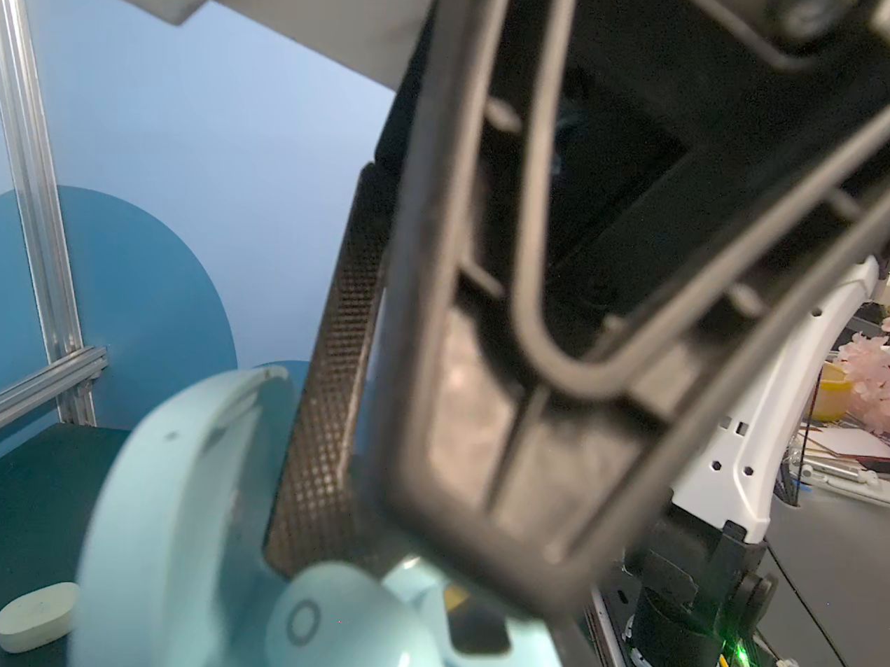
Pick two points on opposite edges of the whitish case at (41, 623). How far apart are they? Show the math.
Real size ≈ 4.3 cm
Endpoints: (29, 593), (49, 642)
Size in the image = √((49 − 29)² + (642 − 593)²) = 53 px
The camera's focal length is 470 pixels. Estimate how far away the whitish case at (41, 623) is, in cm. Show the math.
Depth = focal length × real size / size in the image = 470 × 4.3 / 53 = 38.1 cm
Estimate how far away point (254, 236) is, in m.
0.638
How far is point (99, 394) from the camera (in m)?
0.725
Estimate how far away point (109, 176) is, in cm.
62.4
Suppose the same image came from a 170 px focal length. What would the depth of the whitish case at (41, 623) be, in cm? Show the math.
Depth = focal length × real size / size in the image = 170 × 4.3 / 53 = 13.8 cm
